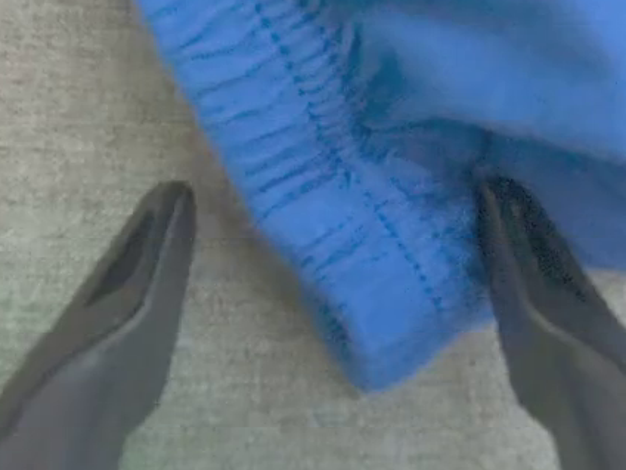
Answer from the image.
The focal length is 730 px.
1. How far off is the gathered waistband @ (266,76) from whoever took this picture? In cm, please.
roughly 9.6 centimeters
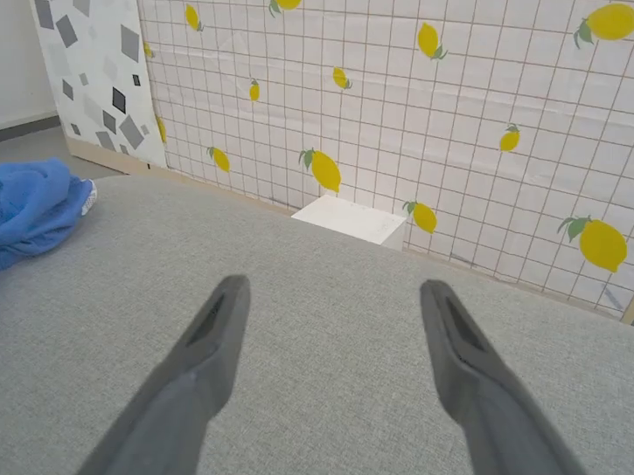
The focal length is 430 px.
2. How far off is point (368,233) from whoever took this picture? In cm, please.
roughly 89.7 centimeters
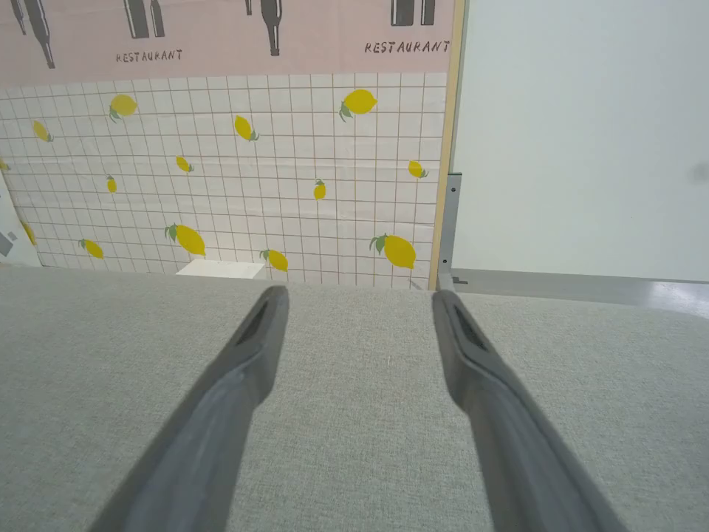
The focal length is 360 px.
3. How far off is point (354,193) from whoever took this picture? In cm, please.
roughly 88.5 centimeters
